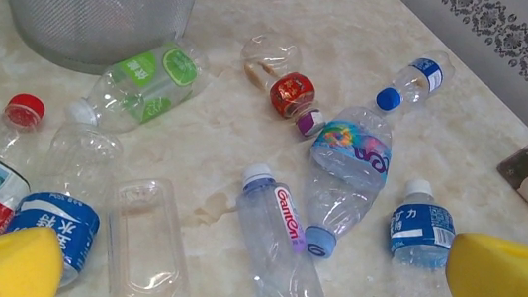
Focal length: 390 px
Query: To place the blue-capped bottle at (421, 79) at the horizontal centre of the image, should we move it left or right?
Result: Left.
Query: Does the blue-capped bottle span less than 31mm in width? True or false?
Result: False.
